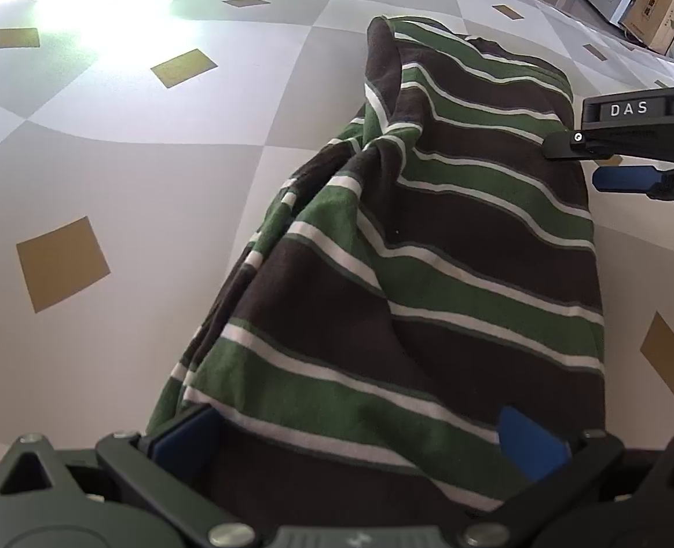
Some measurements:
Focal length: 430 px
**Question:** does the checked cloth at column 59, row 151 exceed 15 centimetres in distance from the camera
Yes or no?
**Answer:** yes

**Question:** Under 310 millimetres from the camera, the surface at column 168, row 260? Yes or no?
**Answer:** yes

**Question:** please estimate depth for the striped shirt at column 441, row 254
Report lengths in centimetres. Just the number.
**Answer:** 19.0

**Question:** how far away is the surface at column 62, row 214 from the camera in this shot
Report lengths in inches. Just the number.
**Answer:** 7.7

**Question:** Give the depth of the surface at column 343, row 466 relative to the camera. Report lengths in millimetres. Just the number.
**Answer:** 128

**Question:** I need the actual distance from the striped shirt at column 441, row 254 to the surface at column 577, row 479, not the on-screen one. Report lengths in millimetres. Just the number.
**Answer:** 132

